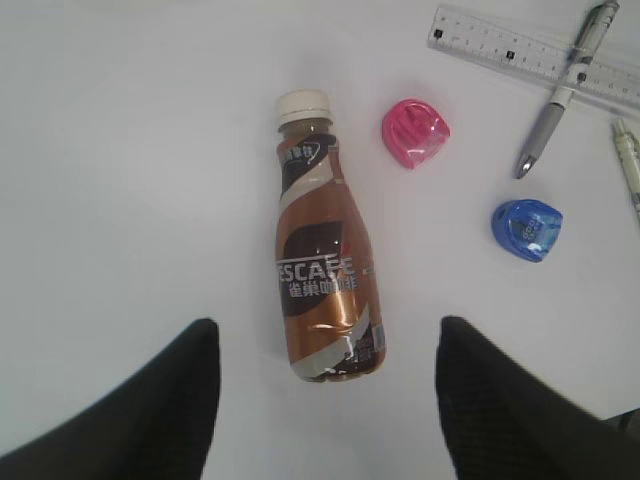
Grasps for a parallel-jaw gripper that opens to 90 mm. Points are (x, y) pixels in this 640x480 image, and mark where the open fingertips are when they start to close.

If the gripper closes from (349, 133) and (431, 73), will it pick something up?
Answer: No

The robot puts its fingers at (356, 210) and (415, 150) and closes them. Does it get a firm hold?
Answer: No

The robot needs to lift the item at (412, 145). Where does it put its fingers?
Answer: [[384, 92], [436, 172]]

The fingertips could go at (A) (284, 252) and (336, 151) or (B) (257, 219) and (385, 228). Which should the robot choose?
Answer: B

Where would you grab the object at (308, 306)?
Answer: [[253, 241], [380, 222]]

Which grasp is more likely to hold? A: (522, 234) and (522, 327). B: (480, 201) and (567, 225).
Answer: B

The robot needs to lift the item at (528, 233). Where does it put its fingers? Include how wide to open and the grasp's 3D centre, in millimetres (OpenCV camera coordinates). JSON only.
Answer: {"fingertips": [[519, 183], [520, 276]], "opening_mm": 63, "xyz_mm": [134, 4, 333]}

